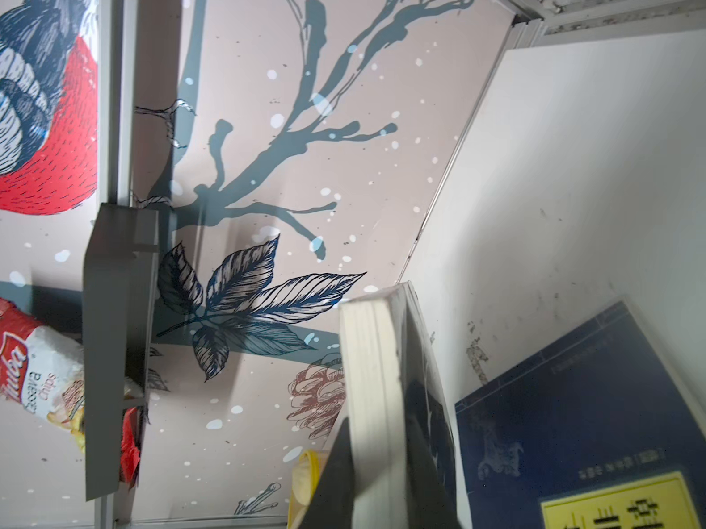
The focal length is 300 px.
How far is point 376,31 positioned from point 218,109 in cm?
22.6

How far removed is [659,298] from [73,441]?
0.928m

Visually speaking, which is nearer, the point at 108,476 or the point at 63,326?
the point at 108,476

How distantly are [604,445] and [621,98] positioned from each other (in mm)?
230

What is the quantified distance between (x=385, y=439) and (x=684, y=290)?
20.0cm

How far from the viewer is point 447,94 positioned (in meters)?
0.424

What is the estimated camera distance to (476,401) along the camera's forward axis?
280 millimetres

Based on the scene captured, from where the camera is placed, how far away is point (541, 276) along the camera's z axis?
0.246 m

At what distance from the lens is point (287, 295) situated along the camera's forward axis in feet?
1.846

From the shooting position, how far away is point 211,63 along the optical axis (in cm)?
38.4

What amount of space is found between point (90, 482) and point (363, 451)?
22.58 inches

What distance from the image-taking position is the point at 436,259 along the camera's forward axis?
0.413m

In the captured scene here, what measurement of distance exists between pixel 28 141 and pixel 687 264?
25.97 inches

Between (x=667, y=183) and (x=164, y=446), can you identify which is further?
(x=164, y=446)

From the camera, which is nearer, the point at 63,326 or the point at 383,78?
the point at 383,78

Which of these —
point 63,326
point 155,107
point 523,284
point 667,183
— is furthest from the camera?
point 63,326

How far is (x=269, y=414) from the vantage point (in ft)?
2.288

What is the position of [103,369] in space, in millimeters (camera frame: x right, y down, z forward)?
(-282, 112, 371)

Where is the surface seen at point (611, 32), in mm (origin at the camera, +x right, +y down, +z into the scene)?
(233, -194, 247)

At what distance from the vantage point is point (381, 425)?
0.244ft

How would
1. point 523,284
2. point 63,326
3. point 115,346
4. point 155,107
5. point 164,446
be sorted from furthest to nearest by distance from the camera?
point 164,446, point 63,326, point 155,107, point 115,346, point 523,284

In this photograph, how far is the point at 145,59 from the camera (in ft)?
1.230

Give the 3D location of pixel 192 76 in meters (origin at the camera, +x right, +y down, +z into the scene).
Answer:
(-0.196, -0.218, 0.389)
